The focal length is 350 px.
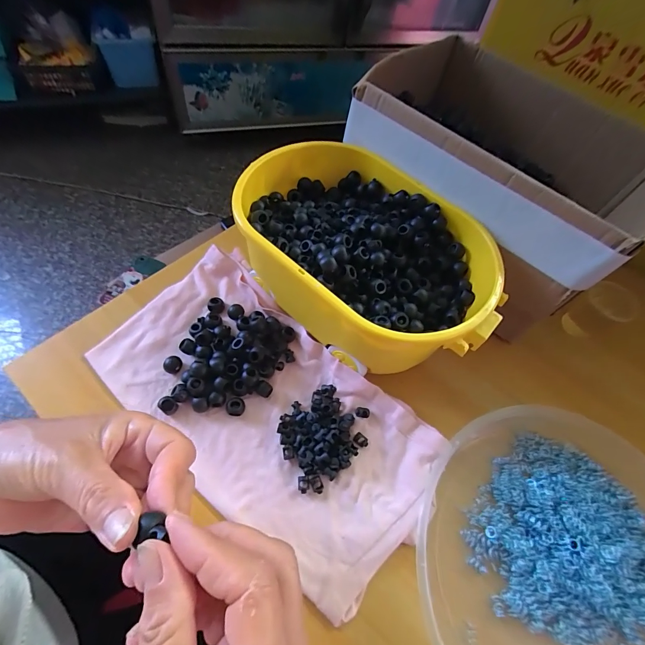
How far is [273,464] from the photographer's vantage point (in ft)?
0.917

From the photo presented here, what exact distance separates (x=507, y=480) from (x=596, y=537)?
2.63 inches

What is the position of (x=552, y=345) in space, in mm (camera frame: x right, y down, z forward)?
(241, 24, 362)

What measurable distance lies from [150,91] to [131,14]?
0.217 metres

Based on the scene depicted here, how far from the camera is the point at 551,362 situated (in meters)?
0.364

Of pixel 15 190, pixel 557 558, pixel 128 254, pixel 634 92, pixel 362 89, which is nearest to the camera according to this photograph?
pixel 557 558

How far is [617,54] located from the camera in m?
0.385

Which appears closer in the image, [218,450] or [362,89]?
[218,450]

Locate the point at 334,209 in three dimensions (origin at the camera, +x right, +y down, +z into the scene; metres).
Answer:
(0.011, -0.104, 0.320)

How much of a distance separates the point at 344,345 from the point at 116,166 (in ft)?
4.477

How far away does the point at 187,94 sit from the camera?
1.180 metres

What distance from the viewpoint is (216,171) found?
1342 mm

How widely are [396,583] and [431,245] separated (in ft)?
0.898

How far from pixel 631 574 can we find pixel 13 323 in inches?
48.04

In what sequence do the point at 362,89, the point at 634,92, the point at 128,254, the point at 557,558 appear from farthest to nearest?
the point at 128,254 → the point at 634,92 → the point at 362,89 → the point at 557,558

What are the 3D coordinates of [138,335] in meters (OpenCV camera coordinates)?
(-0.169, 0.012, 0.319)

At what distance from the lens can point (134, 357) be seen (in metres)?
0.309

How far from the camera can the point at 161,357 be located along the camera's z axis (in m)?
0.312

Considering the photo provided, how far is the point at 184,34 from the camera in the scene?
108.2 centimetres

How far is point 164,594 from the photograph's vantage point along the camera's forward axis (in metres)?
0.132

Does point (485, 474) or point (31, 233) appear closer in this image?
point (485, 474)

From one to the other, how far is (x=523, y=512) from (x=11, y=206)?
1.490 m

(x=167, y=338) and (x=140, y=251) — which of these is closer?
(x=167, y=338)
